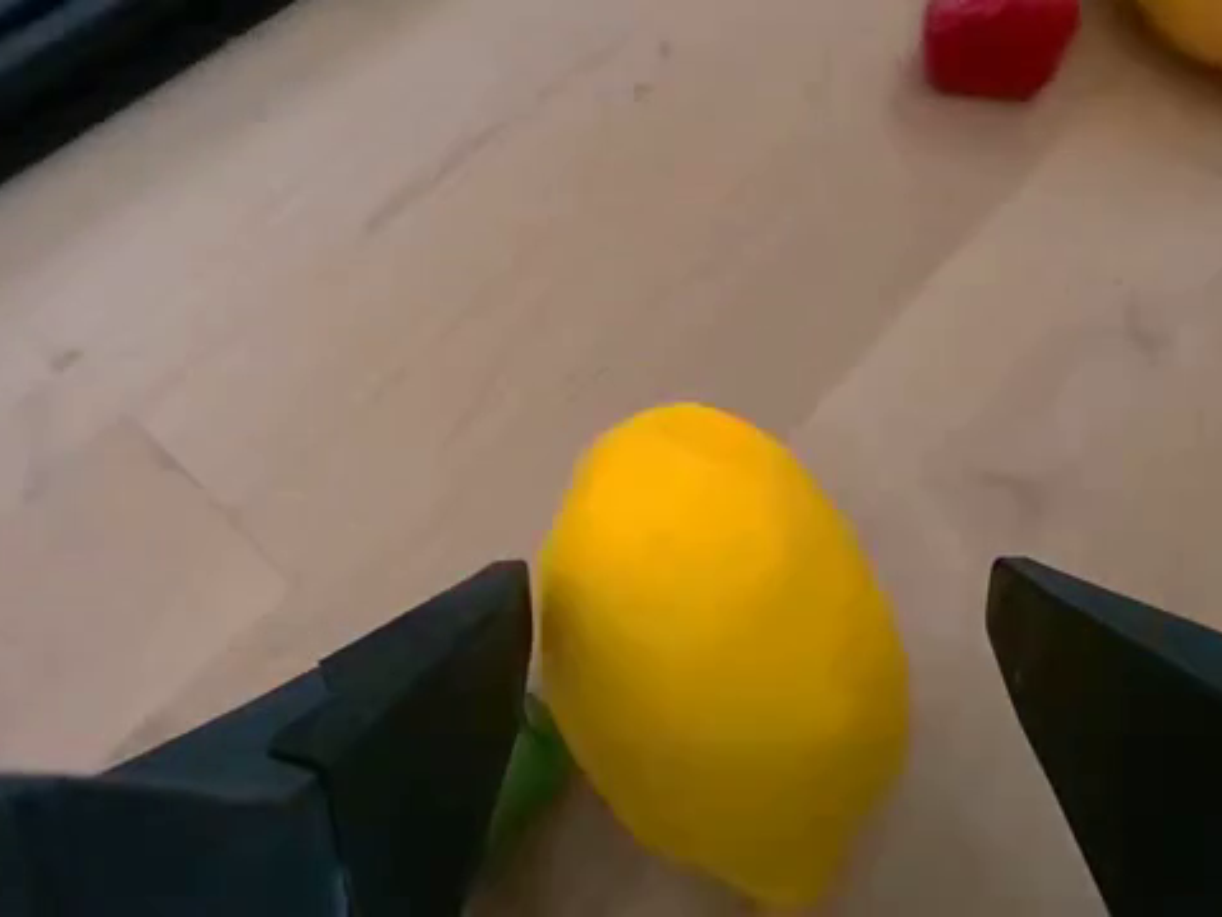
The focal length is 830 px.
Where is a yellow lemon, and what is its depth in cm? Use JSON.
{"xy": [724, 648], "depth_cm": 9.7}
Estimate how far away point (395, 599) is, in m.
0.141
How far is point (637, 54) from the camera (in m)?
0.191
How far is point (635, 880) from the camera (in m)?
0.127
